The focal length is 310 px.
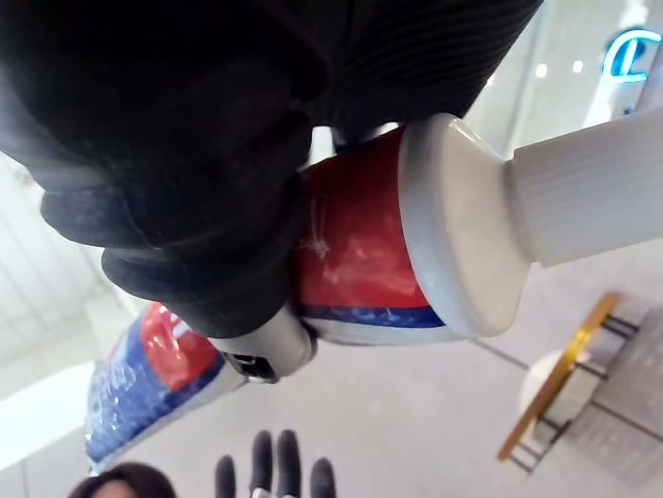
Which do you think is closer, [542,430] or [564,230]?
[564,230]

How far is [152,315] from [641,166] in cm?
13.7

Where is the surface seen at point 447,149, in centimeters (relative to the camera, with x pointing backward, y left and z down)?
(-6.2, -2.4, -2.2)

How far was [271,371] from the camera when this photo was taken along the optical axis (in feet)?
0.303

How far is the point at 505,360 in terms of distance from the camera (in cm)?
52.8

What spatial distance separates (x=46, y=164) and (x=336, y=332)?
0.220ft

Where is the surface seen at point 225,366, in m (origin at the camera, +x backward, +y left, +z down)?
(-0.097, 0.031, 0.033)

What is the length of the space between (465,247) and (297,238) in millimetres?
39

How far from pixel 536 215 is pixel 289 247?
0.055 metres

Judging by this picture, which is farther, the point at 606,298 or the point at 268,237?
the point at 606,298

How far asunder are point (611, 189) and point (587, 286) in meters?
0.437

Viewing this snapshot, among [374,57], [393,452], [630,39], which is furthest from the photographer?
[393,452]

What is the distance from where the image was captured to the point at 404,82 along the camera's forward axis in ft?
0.217

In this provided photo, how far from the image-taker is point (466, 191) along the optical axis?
0.210 feet

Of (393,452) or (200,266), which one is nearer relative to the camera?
(200,266)

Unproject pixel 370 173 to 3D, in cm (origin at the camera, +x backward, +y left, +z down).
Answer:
(-7.1, -1.0, -2.0)

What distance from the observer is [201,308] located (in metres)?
0.071

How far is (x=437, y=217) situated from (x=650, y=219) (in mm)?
44

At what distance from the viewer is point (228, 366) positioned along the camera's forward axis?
0.319 feet

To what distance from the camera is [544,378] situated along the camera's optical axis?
40.4cm

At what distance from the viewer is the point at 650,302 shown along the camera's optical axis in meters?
0.353

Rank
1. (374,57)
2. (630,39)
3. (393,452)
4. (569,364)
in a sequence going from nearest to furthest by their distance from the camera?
(374,57) → (630,39) → (569,364) → (393,452)

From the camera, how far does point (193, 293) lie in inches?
2.51
